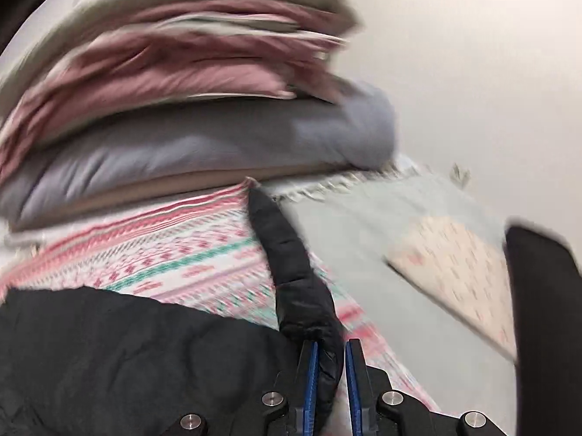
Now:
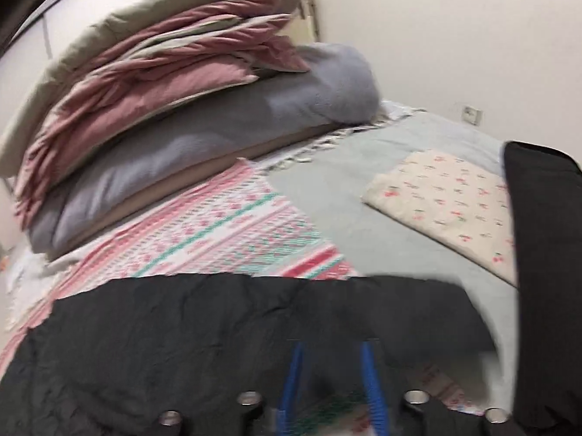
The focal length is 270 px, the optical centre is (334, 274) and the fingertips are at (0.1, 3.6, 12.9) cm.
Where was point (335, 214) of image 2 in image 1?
[357, 270]
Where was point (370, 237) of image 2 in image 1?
[394, 303]
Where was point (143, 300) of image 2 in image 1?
[123, 323]
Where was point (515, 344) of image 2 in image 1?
[514, 412]
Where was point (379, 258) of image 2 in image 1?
[404, 327]
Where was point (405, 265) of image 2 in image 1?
[427, 337]
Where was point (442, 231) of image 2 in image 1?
[460, 306]
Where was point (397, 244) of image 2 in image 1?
[420, 315]
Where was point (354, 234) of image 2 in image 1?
[379, 297]
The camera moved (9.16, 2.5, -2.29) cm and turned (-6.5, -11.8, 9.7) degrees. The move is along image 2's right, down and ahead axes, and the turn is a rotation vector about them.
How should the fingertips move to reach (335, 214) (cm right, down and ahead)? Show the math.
In image 1: (357, 270)
Lens distortion: small
With the camera's turn undone = (357, 270) rotated by (6.5, 11.8, -9.7) degrees = (411, 230)
Disparity in x = 411 - 335 = 76 px
Pixels from centre = 411 - 334 = 77 px
Depth = (focal length * move right - pixels from centre * move ahead) / disparity = (270 * 9.16 - 77 * (-2.29)) / 76 = (2473.2 - (-176.33)) / 76 = 2649.53 / 76 = 34.9 cm
Right of the camera = (x - centre x) * depth / focal length = (335 - 334) * 34.9 / 270 = 0.1 cm
Down from the camera = (y - centre y) * depth / focal length = (214 - 274) * 34.9 / 270 = -7.8 cm
From the fingertips = (right, down, depth) - fingertips = (0.1, -7.8, 34.9) - (0.1, 3.6, 12.9) = (0.0, -11.4, 22.0) cm
Between the fingers? no
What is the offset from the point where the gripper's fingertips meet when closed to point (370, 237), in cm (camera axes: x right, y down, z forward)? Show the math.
In image 1: (394, 303)
Lens distortion: small
With the camera's turn undone = (394, 303) rotated by (6.5, 11.8, -9.7) degrees = (457, 257)
Disparity in x = 457 - 370 = 87 px
Pixels from centre = 457 - 334 = 123 px
Depth = (focal length * move right - pixels from centre * move ahead) / disparity = (270 * 9.16 - 123 * (-2.29)) / 87 = (2473.2 - (-281.67)) / 87 = 2754.87 / 87 = 31.7 cm
Right of the camera = (x - centre x) * depth / focal length = (370 - 334) * 31.7 / 270 = 4.2 cm
Down from the camera = (y - centre y) * depth / focal length = (237 - 274) * 31.7 / 270 = -4.3 cm
From the fingertips = (right, down, depth) - fingertips = (4.2, -4.3, 31.7) - (0.1, 3.6, 12.9) = (4.1, -7.9, 18.8) cm
Between the fingers? no
